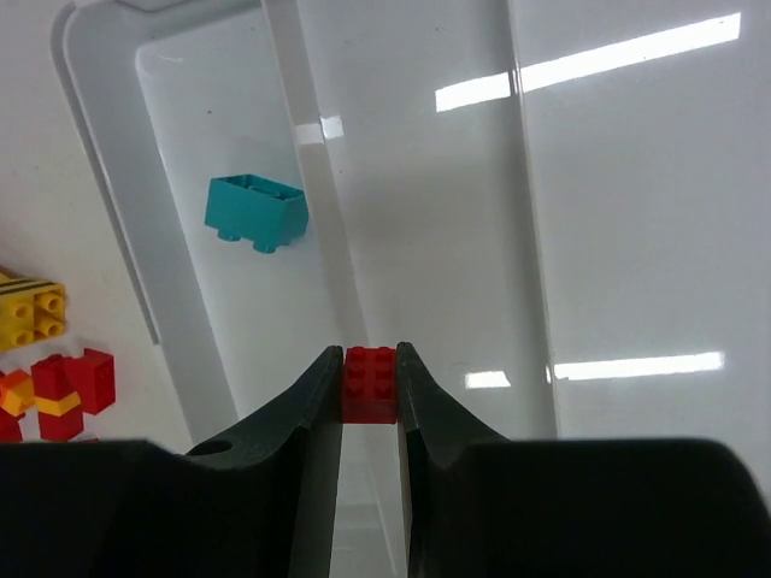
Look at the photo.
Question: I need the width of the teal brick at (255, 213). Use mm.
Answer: From the image, the width of the teal brick at (255, 213) is estimated at 42 mm.

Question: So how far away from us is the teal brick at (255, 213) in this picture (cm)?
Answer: From where the picture was taken, the teal brick at (255, 213) is about 18.6 cm away.

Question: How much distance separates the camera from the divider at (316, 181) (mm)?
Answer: Along the camera's viewing axis, the divider at (316, 181) is 208 mm out.

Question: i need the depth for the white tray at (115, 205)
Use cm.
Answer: From the lens, the white tray at (115, 205) is about 19.5 cm away.

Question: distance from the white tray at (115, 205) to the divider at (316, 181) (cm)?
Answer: The direct distance between the white tray at (115, 205) and the divider at (316, 181) works out to 8.4 cm.

